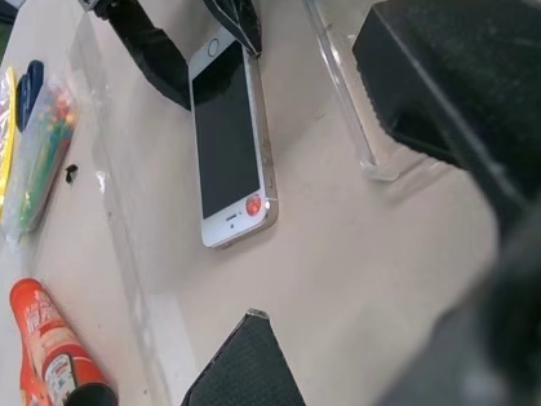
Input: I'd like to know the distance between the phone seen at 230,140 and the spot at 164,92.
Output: 6.7 cm.
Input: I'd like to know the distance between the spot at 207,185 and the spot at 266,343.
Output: 16.1 cm.
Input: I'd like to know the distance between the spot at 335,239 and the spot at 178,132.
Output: 13.7 cm.
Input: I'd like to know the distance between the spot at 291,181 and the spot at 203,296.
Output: 7.9 cm.
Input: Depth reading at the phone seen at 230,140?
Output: 24.0 cm.
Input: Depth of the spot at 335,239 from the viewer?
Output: 19.2 cm.
